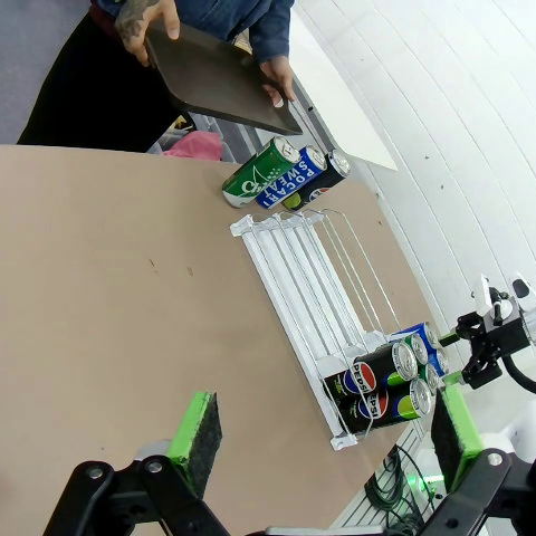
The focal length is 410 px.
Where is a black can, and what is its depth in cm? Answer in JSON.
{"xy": [337, 172], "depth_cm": 68.8}
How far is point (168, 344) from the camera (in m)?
0.45
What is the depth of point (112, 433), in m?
0.35
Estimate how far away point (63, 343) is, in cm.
35.3
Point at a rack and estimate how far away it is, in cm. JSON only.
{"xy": [325, 289], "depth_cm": 72.4}
